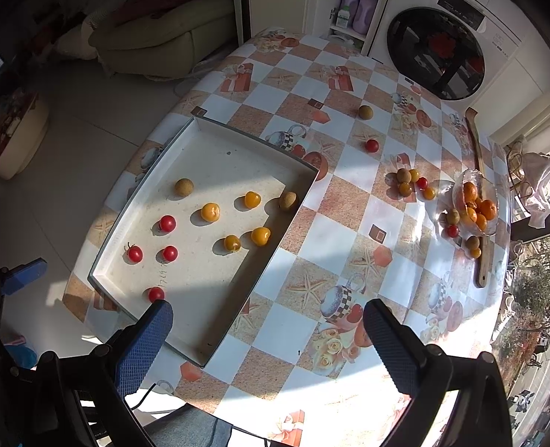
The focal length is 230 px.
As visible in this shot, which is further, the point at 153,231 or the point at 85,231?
the point at 85,231

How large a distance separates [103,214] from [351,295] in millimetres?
395

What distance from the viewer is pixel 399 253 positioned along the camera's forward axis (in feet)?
0.972

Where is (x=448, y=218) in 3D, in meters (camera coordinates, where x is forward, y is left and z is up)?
(0.303, -0.296, 0.013)

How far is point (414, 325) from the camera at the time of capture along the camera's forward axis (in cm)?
26.8

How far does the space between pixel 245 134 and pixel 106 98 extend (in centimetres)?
158.1

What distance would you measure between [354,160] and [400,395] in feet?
1.254

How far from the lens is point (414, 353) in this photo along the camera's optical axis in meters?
0.063

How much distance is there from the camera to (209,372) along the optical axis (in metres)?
0.245

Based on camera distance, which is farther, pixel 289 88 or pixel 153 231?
pixel 289 88

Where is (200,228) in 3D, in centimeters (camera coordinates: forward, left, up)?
(29.3, 10.0, -0.6)

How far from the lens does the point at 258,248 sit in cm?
29.1

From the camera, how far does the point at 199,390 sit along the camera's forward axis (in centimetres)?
23.5

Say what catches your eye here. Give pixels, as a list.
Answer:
- glass bowl [473, 202]

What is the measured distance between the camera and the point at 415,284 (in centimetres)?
28.4

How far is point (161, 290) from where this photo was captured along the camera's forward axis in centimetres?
26.0

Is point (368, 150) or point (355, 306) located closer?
point (355, 306)

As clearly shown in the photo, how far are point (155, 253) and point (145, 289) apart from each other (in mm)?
53
